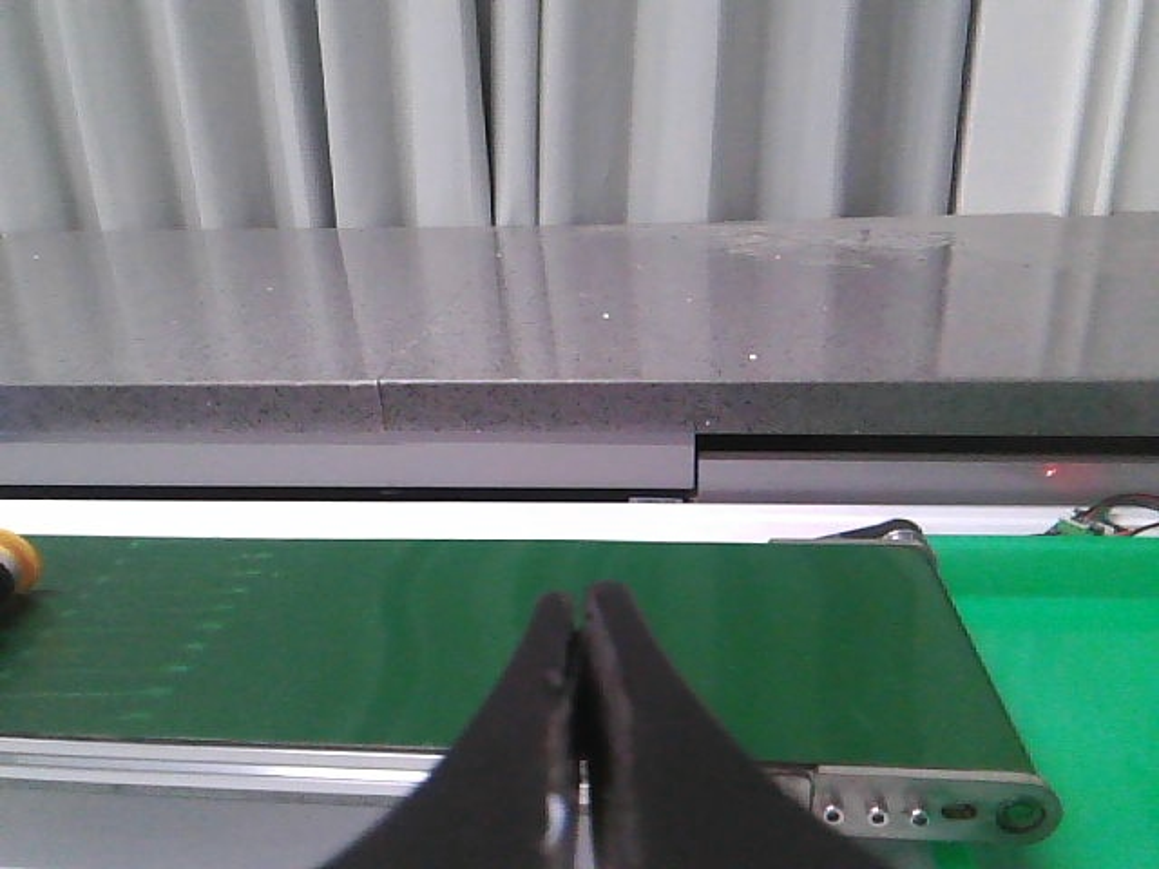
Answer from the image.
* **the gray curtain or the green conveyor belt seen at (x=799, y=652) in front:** The green conveyor belt.
